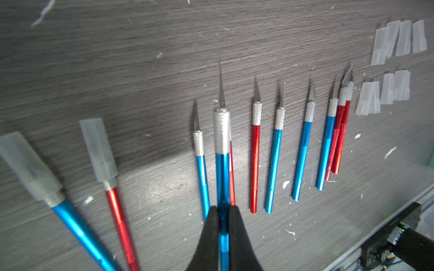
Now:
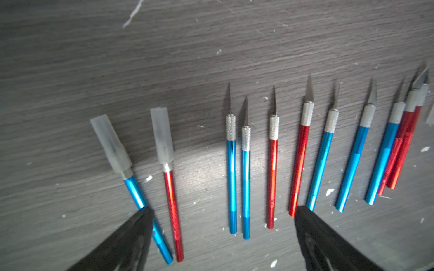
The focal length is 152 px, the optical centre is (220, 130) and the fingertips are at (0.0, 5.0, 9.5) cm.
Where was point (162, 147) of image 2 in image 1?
[100, 162]
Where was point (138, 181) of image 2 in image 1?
[74, 205]
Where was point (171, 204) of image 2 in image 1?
[118, 224]
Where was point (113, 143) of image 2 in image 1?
[30, 165]
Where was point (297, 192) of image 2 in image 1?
[255, 190]
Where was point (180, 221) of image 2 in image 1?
[134, 241]
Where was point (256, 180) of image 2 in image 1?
[214, 184]
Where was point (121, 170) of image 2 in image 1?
[46, 196]
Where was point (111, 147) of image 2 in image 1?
[27, 170]
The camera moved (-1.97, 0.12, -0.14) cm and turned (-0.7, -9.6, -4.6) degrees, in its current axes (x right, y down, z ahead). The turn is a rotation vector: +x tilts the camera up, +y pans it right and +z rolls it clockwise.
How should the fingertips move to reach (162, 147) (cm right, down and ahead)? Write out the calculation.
Same point in image 1: (100, 162)
Lens distortion: small
Corrected for the turn = (100, 162) rotated by (0.7, 9.6, 4.6) degrees = (135, 149)
Parallax in x = 135 - 162 = -27 px
Pixels from centre = 135 - 220 = -85 px
Depth = (focal length · move right - pixels from centre · move ahead) / parallax = (152 · (-1.97) - (-85) · (-0.14)) / (-27) = (-299.44 - 11.9) / (-27) = -311.34 / (-27) = 11.5 cm
Right of the camera = (x - centre x) · depth / focal length = (162 - 220) · 11.5 / 152 = -4.4 cm
Down from the camera = (y - centre y) · depth / focal length = (147 - 130) · 11.5 / 152 = 1.3 cm
From the fingertips = (right, down, depth) - fingertips = (-4.4, 1.3, 11.5) - (0.0, 5.0, 9.5) = (-4.4, -3.7, 2.0) cm
Is that point where the fingertips would close? no
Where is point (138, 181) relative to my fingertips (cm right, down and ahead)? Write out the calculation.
Same point in image 1: (74, 205)
Lens distortion: small
Corrected for the turn = (74, 205) rotated by (0.7, 9.6, 4.6) degrees = (113, 184)
Parallax in x = 113 - 138 = -25 px
Pixels from centre = 113 - 220 = -107 px
Depth = (focal length · move right - pixels from centre · move ahead) / parallax = (152 · (-1.97) - (-107) · (-0.14)) / (-25) = (-299.44 - 14.98) / (-25) = -314.42 / (-25) = 12.6 cm
Right of the camera ≈ -6.9 cm
Down from the camera ≈ 4.0 cm
From the fingertips = (right, down, depth) - fingertips = (-6.9, 4.0, 12.6) - (0.0, 5.0, 9.5) = (-6.9, -1.0, 3.1) cm
Is that point where the fingertips would close? no
